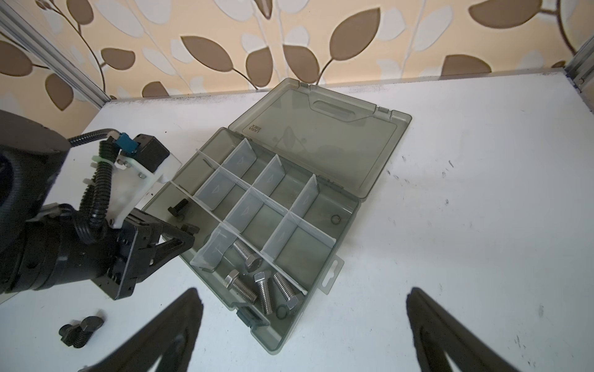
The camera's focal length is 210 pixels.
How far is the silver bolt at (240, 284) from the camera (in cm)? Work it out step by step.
True size ≈ 4.9 cm
Opposite edges: (227, 275), (257, 296)
Apparent size = √((257 - 227)² + (296 - 275)²) = 37 px
Distance = focal length × true size / apparent size = 210 × 4.9 / 37 = 27.8 cm
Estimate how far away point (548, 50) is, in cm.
39.7
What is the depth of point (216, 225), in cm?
35.5
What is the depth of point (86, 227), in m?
0.179
